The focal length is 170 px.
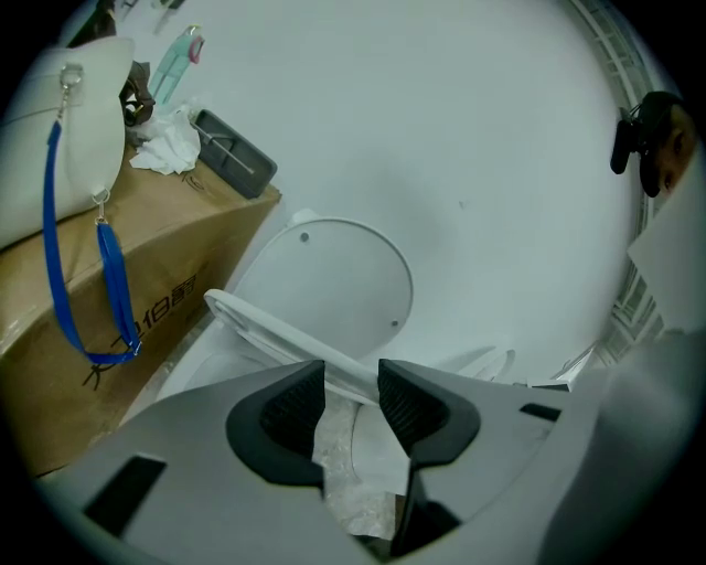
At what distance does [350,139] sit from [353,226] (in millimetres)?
311

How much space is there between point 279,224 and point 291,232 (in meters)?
0.29

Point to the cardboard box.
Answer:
[145,277]

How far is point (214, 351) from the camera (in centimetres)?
31.8

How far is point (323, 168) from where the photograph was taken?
1.399 ft

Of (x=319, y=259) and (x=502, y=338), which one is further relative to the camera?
(x=502, y=338)

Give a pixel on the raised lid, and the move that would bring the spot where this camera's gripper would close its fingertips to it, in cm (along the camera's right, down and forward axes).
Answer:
(332, 288), offset (-5.0, -3.7, 23.7)

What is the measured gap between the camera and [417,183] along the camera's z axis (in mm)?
428

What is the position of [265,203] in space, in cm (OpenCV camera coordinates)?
(-23.9, -21.2, 40.3)

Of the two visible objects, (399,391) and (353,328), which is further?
(353,328)

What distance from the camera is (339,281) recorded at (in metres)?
0.34

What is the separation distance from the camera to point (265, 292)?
35.1cm

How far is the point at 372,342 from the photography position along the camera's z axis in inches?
16.23

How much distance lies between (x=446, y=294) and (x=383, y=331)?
1.198 feet

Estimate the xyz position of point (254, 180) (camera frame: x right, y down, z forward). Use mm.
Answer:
(-243, -248, 341)

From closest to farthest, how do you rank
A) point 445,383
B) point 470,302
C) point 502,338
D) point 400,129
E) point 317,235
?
point 445,383
point 317,235
point 400,129
point 470,302
point 502,338

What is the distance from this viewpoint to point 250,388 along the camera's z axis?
0.06 m

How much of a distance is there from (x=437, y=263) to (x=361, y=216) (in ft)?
1.00

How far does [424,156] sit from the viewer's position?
387 millimetres
